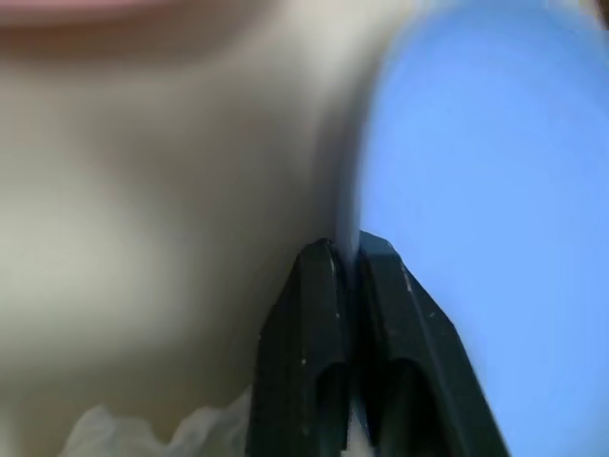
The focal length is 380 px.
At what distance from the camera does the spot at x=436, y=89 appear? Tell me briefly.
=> Looks like 11.3 cm.
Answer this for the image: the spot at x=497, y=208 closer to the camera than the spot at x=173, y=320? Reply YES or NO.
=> NO
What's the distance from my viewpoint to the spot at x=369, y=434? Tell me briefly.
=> The depth is 6.7 cm.
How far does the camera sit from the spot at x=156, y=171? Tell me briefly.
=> That's 8.5 cm.
